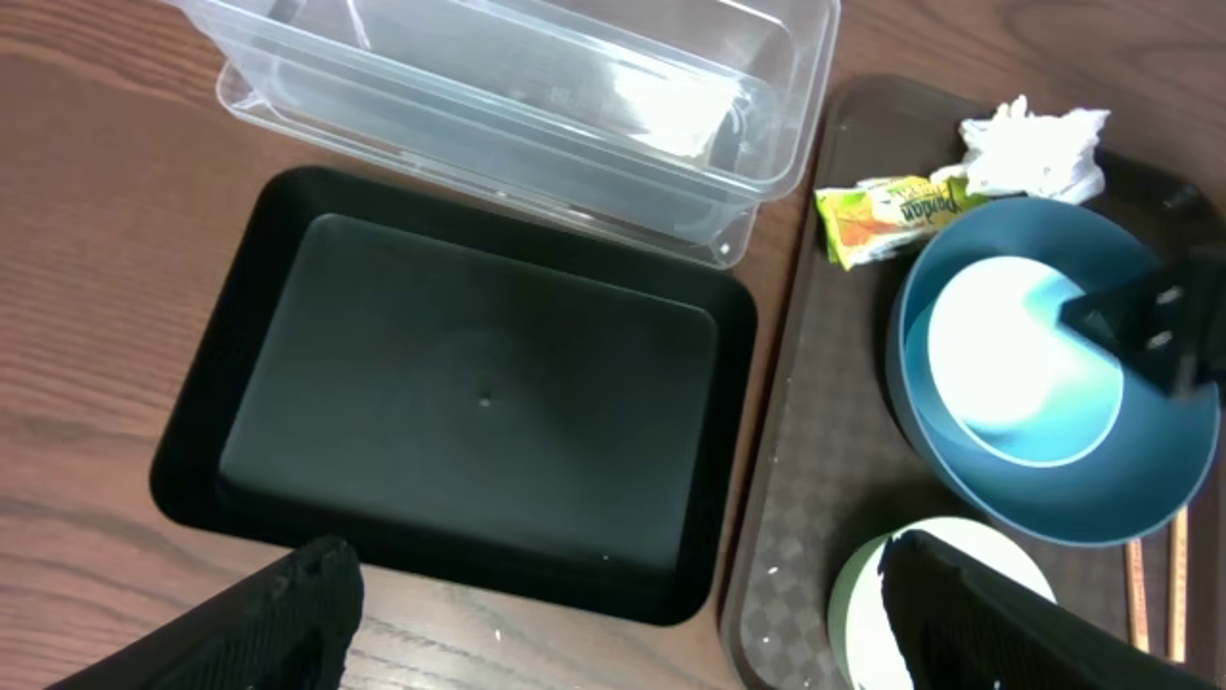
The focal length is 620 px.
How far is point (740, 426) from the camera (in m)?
0.344
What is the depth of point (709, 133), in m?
0.401
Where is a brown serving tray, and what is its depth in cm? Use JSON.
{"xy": [845, 485], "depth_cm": 36.4}
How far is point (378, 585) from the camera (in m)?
0.318
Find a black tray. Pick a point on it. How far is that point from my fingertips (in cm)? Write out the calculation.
Where the fingertips would meet: at (612, 566), depth ≈ 9.5 cm
Black tray: at (462, 395), depth ≈ 34.4 cm
Forward = object depth − fingertip depth = 34.4 − 9.5 = 24.9 cm
Right of the fingertips ≈ -8.5 cm
Down from the fingertips ≈ -0.7 cm
Distance = √(forward² + right² + down²) = √(24.9² + (-8.5)² + (-0.7)²) = 26.3 cm
